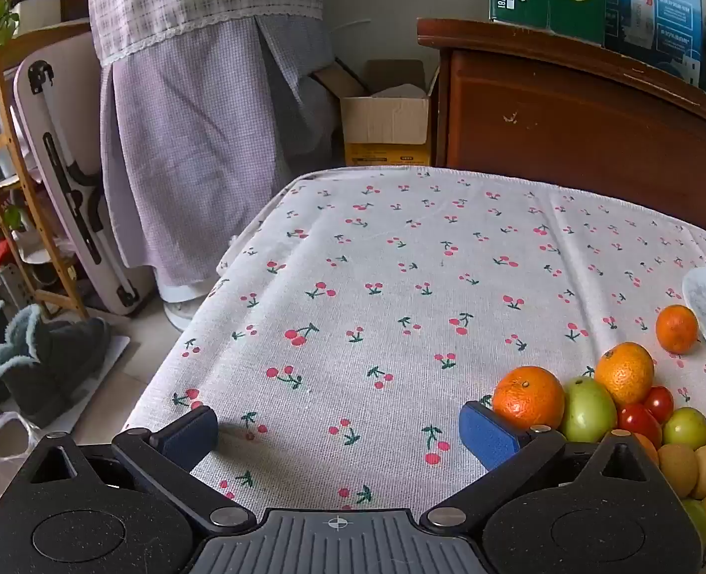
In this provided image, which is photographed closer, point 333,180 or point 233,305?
point 233,305

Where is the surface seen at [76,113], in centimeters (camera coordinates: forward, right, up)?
(44.6, -45.5, 30.5)

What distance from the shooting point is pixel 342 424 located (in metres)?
0.147

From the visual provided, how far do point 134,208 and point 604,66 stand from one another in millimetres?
643

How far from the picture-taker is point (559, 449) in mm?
79

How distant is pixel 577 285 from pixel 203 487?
0.800ft

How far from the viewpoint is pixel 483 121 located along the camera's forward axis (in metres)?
0.333

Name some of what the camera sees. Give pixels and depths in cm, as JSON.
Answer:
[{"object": "cardboard box", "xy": [384, 114], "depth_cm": 47.1}, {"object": "orange", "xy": [528, 398], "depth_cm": 12.8}, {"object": "checked cloth", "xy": [189, 124], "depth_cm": 42.9}, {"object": "folded white table", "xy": [65, 174], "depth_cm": 48.2}]

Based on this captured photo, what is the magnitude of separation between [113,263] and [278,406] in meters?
0.655

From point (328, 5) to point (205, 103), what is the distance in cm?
40.6

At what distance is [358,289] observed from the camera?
21.8 cm

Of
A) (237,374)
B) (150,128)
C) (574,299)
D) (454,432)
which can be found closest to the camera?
(454,432)

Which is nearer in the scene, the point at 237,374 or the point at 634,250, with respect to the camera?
the point at 237,374

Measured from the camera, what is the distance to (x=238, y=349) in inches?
7.08

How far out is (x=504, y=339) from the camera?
184mm

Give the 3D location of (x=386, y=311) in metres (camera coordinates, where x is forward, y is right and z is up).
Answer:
(0.204, 0.018, -0.013)

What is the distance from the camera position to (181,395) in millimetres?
155

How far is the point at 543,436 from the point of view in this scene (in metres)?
0.086
